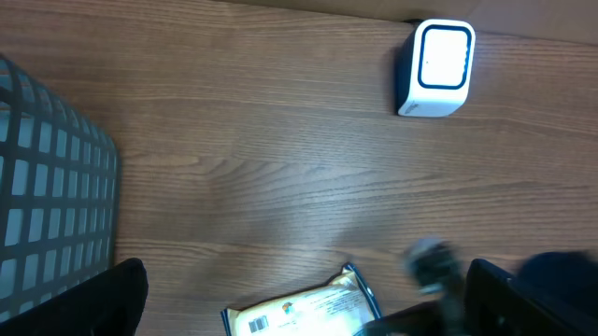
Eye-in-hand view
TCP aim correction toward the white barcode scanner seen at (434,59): 18.5 centimeters to the right; 2.5 centimeters up.
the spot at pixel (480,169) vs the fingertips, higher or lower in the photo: Higher.
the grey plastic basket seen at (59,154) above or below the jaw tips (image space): Above.
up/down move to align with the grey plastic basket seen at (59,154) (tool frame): 3.4 centimeters down.
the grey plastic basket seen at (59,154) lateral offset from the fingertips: 21.6 centimeters to the left.
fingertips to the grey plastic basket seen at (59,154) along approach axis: 17.6 centimeters.
